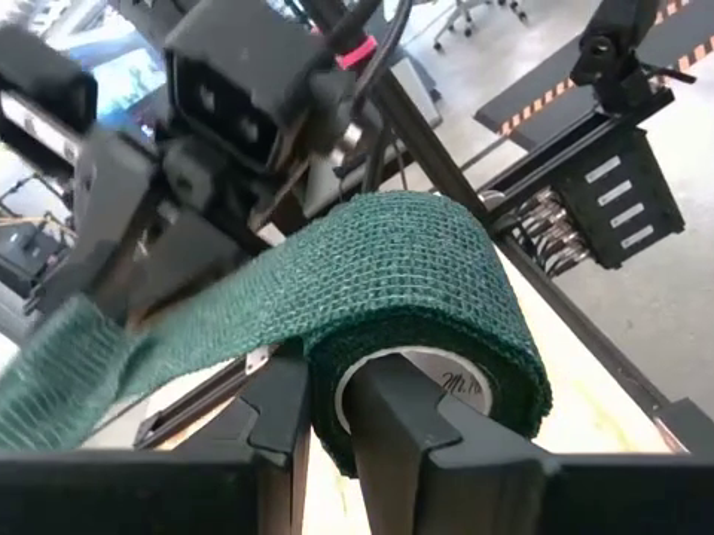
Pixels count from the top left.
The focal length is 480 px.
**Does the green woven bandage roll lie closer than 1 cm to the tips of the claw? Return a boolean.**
False

